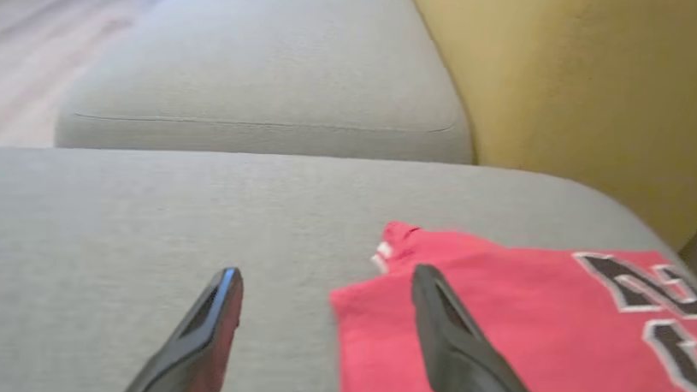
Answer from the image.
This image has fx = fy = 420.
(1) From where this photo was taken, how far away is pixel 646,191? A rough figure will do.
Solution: ~53cm
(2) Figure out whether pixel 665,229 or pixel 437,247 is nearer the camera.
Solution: pixel 437,247
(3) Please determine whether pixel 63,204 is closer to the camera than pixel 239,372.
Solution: no
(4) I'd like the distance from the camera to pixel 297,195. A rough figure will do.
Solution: ~34cm
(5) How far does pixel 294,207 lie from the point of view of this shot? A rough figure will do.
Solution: ~32cm
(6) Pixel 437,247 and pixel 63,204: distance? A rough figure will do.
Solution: ~27cm
